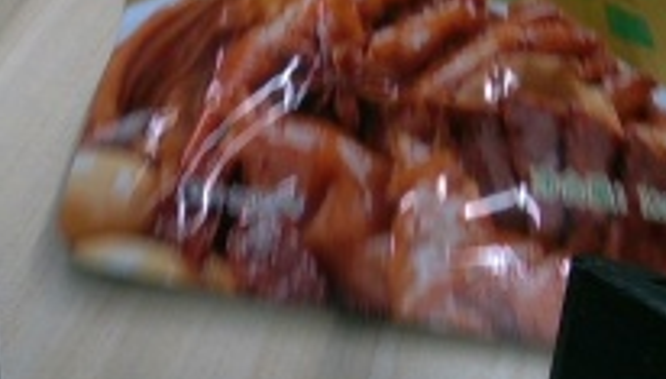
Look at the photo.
Q1. Let me know whether the pouch at (434, 183) is farther from the camera than 0.08 metres. (Y/N)
A1. Y.

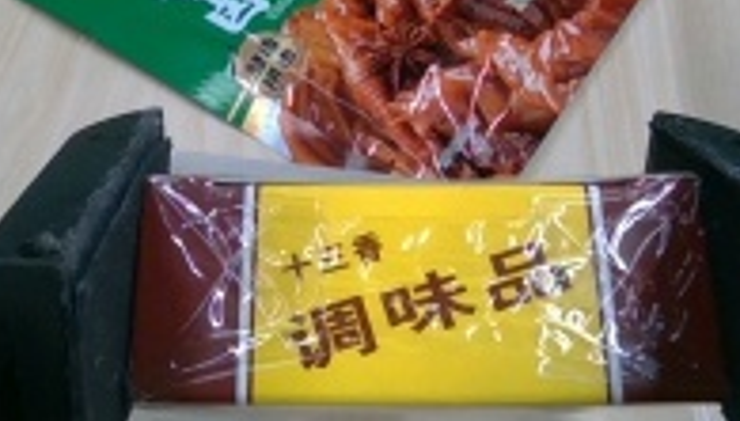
Q2. Let me know whether the yellow-and-maroon seasoning packet at (430, 293) is farther from the camera than 0.2 metres. (Y/N)
A2. N.

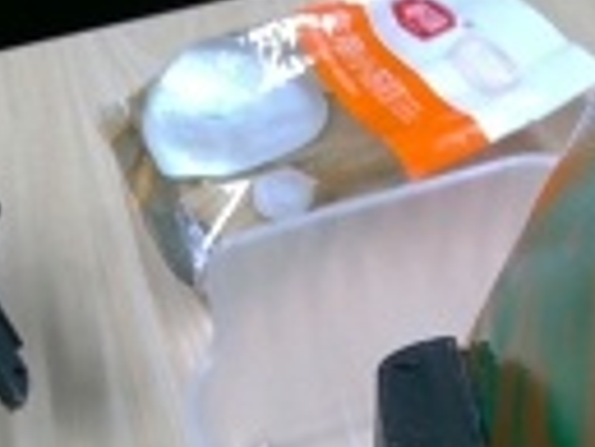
Q3. Let me know whether pixel (518, 195) is farther from the camera than 0.16 metres. (Y/N)
A3. Y.

